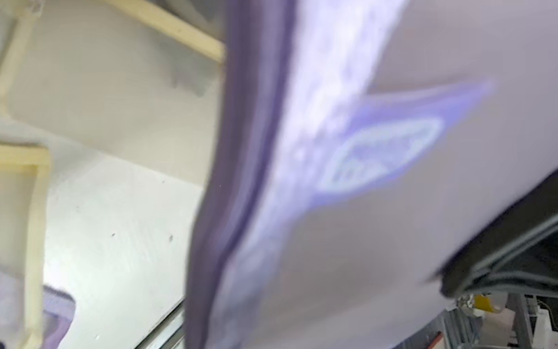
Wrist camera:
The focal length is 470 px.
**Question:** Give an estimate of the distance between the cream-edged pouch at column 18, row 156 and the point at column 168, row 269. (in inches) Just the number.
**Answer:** 5.9

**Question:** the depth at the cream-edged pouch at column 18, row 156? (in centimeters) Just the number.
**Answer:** 28.8

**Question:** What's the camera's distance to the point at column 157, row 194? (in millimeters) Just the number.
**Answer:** 377

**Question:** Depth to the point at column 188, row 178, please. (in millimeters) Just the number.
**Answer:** 403

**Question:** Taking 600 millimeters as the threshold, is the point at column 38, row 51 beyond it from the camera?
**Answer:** No

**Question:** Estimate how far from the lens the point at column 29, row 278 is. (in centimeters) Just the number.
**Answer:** 29.6

